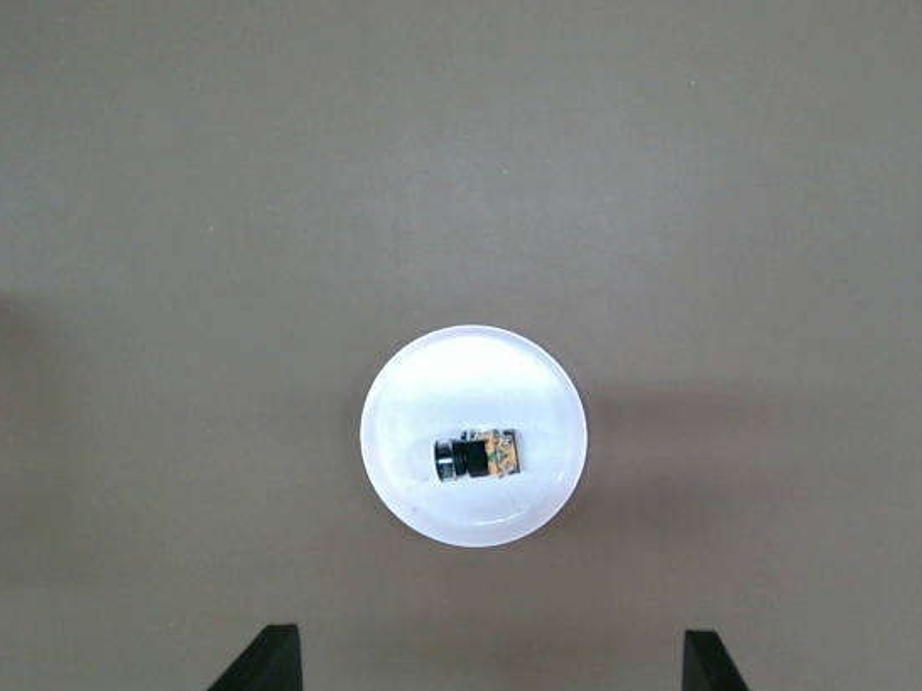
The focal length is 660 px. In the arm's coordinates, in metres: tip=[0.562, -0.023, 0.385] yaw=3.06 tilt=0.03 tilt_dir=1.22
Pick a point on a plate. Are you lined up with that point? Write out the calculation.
Plate: pixel (463, 379)
Where the gripper would land: (527, 412)
Offset right in the image ~ -0.053 m
Offset up in the image ~ 0.029 m
Image right, in the arm's axes = (cos(yaw), sin(yaw)) = (cos(3.06), sin(3.06)) = (-0.997, 0.082)
Image up, in the arm's axes = (-sin(yaw), cos(yaw)) = (-0.082, -0.997)
Move = offset right * image right + offset up * image up = -0.053 * (-0.997, 0.082) + 0.029 * (-0.082, -0.997) = (0.050, -0.033) m
Target = tip + move = (0.562, -0.023) + (0.050, -0.033) = (0.612, -0.056) m
Distance to move = sqrt(0.050**2 + (-0.033)**2) = 0.060 m
Lined up (within 0.02 m)? 0.060 >= 0.02, so no
